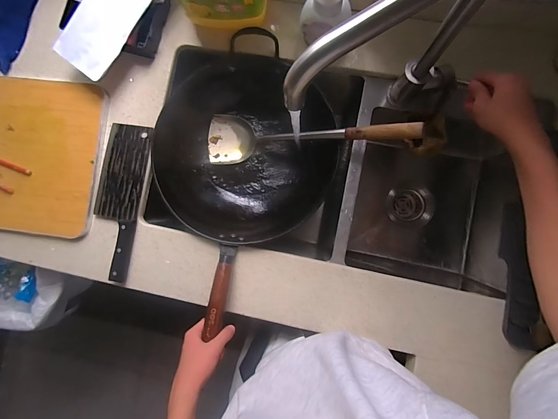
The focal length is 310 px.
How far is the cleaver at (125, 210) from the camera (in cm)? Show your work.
Opposite edges: (140, 126), (109, 281)
Actual size: about 30.1 cm
Size in the image = sqrt((140 - 109)^2 + (281 - 126)^2) = 158 px
Distance = focal length * actual size / size in the image = 310 * 30.1 / 158 = 59.1 cm
